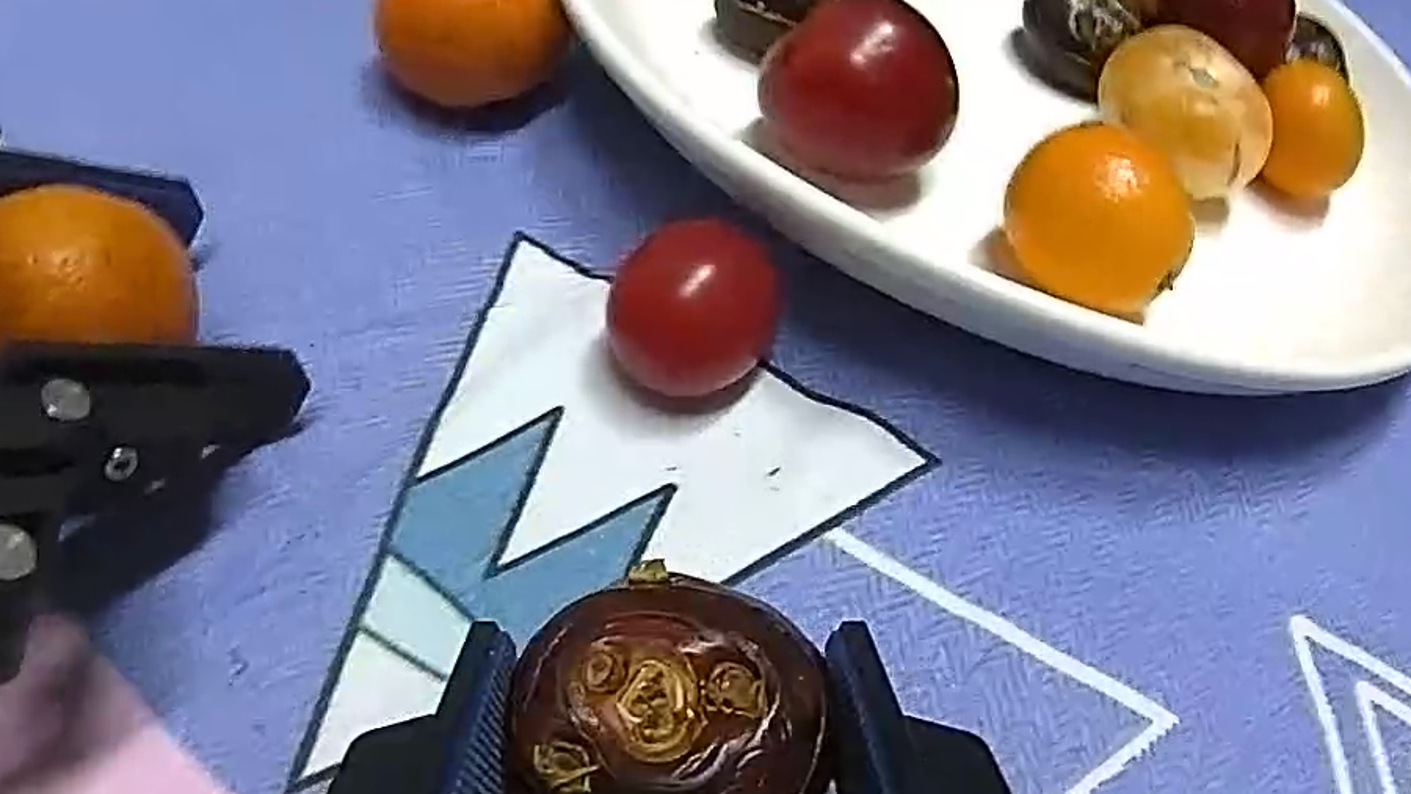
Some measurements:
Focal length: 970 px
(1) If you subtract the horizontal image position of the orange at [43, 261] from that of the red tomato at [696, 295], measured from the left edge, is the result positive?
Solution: Yes
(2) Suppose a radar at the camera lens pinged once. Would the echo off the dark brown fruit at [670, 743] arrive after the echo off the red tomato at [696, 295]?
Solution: No
